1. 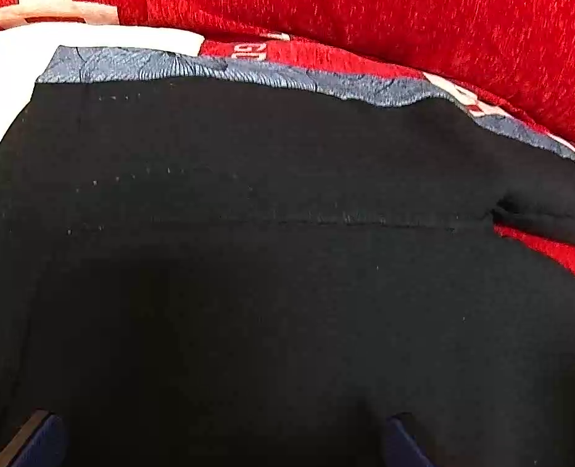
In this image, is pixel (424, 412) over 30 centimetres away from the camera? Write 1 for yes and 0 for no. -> 0
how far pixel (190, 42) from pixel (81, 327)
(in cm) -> 28.5 centimetres
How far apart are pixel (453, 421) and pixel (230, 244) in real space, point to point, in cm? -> 11.3 centimetres
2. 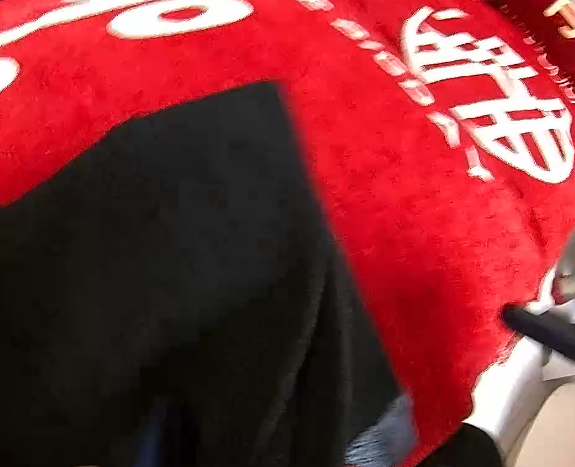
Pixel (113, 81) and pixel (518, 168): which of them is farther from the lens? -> pixel (518, 168)
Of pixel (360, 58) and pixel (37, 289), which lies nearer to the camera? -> pixel (37, 289)
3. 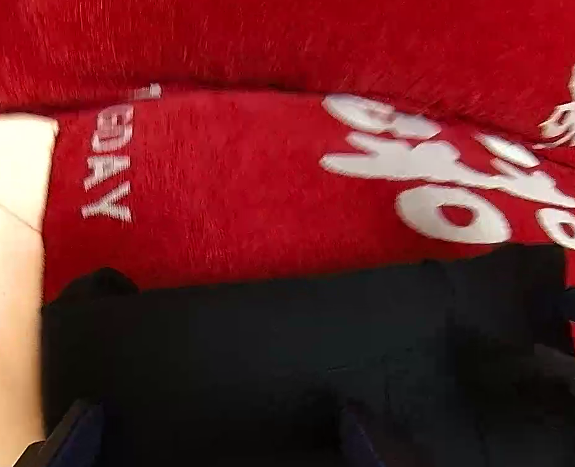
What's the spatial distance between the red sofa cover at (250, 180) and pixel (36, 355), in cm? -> 17.3 centimetres
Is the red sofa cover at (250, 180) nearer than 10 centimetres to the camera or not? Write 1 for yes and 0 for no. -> 0
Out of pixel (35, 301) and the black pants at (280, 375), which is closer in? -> the black pants at (280, 375)
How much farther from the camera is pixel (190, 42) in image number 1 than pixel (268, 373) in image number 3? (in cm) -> 19.5 centimetres
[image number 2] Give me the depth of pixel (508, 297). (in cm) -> 28.6 centimetres
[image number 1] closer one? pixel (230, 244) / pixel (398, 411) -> pixel (398, 411)
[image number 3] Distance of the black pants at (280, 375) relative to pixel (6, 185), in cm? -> 22.7 centimetres
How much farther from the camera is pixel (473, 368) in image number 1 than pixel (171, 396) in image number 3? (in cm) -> 3.0 centimetres
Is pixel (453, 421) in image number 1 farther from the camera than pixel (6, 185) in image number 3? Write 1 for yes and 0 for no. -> 0
